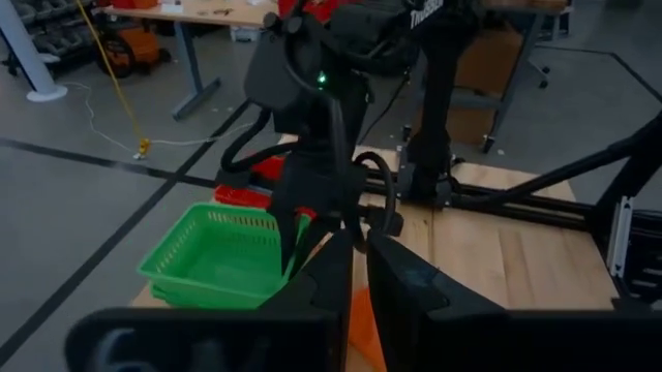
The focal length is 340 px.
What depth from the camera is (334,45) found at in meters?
0.253

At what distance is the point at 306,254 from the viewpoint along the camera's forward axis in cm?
33.3

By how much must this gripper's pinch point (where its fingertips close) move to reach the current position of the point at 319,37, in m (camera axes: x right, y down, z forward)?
(-0.020, -0.128, 0.131)

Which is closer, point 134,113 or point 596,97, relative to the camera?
point 134,113

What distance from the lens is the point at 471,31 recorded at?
18.95 inches

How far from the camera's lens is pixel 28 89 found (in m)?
2.916

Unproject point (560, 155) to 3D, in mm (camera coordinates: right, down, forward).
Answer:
(1670, -249, 2447)

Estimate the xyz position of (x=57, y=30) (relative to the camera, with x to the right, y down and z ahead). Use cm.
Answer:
(-260.1, -149.8, 312.4)

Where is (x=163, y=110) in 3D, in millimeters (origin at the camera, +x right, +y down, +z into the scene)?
(-1392, -651, 2735)

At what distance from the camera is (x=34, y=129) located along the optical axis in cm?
244.1

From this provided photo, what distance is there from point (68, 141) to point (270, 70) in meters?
2.794

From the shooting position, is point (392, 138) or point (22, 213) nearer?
point (22, 213)

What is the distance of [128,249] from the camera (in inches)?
65.66

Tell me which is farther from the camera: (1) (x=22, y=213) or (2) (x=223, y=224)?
(1) (x=22, y=213)

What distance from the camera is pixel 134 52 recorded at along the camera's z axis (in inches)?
124.85

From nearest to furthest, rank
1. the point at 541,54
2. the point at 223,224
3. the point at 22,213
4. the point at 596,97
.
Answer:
the point at 223,224 < the point at 22,213 < the point at 596,97 < the point at 541,54

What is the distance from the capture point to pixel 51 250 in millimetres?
1640

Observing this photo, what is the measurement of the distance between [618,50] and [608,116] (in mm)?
2036

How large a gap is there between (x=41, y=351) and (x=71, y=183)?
1.092 metres

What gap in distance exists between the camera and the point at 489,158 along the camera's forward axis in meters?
2.389

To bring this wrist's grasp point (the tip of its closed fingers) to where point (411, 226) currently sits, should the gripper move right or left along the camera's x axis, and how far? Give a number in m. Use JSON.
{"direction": "right", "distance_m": 0.156}

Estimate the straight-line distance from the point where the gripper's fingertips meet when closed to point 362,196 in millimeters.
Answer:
684

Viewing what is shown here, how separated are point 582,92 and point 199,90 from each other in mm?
3627

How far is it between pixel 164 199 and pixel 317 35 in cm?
197.4

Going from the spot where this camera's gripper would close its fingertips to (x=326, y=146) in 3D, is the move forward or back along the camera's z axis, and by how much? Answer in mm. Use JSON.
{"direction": "forward", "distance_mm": 183}

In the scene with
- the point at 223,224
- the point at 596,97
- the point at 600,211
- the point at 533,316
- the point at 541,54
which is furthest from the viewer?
the point at 541,54

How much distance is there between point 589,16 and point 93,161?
677.7 cm
